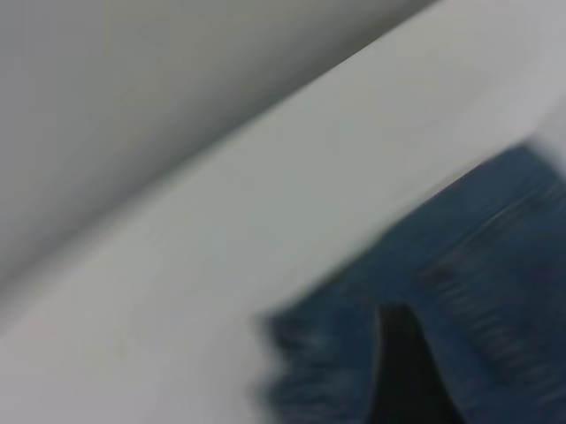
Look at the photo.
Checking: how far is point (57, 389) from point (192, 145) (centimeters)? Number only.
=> 21.9
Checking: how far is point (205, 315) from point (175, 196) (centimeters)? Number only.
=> 10.5
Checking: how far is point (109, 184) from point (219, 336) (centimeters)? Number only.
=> 17.1
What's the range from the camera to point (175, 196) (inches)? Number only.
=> 16.8
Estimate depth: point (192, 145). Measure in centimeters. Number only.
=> 46.9
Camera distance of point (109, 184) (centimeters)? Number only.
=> 44.9
